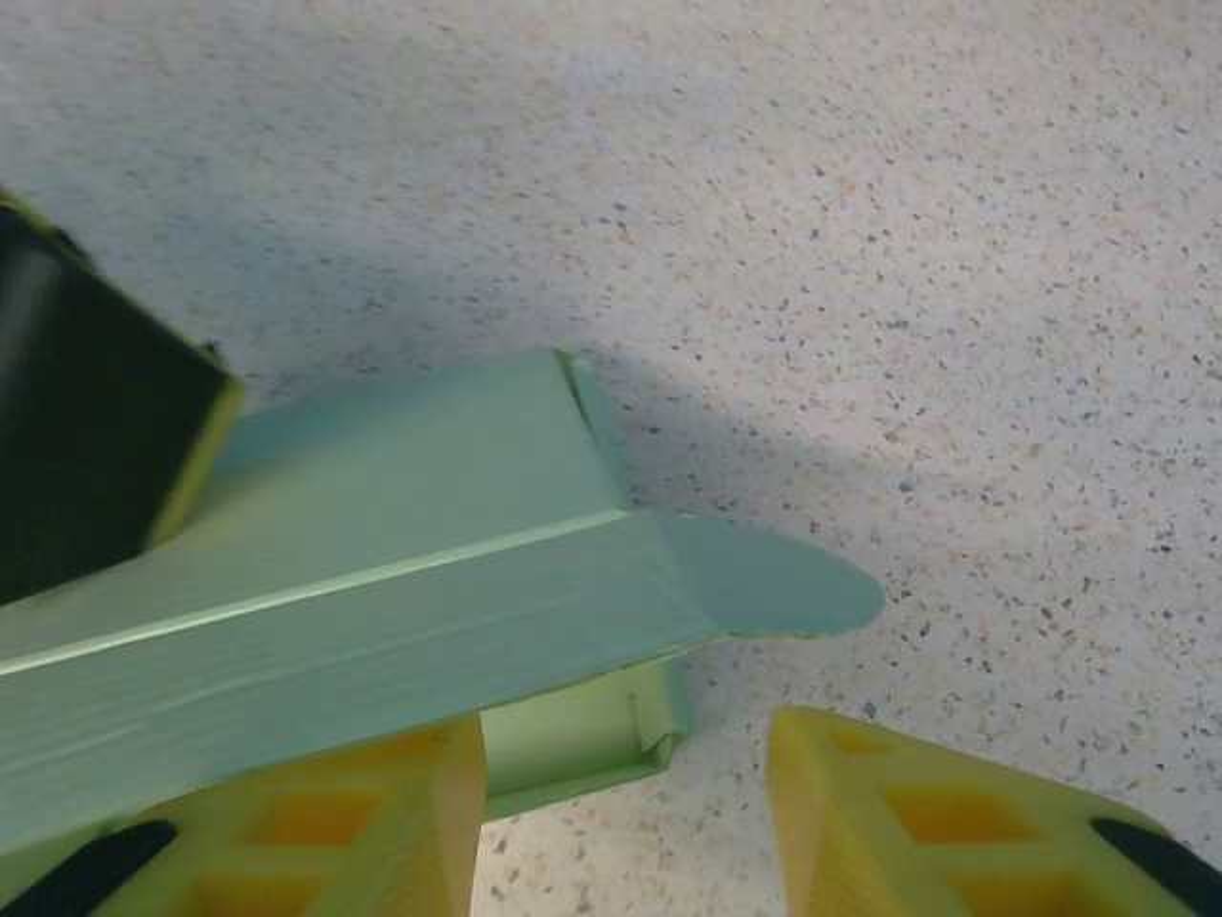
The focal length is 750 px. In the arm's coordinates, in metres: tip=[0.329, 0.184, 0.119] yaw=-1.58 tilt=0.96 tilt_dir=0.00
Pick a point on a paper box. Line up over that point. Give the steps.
Paper box: pixel (417, 553)
Going straight down, the gripper lands at: (629, 809)
Error right in the image ≈ -0.031 m
Error up in the image ≈ 0.029 m
Image right, in the arm's axes = (cos(yaw), sin(yaw)) = (cos(-1.58), sin(-1.58)) = (-0.009, -1.000)
Image up, in the arm's axes = (-sin(yaw), cos(yaw)) = (1.000, -0.009)
Move = error right × image right + error up × image up = -0.031 × (-0.009, -1.000) + 0.029 × (1.000, -0.009) = (0.029, 0.031) m
Goal = tip + move = (0.329, 0.184) + (0.029, 0.031) = (0.358, 0.215) m
Distance to move = √(0.029² + 0.031²) = 0.042 m
Lined up to begin with (within 0.02 m)? 0.042 ≥ 0.02, so no
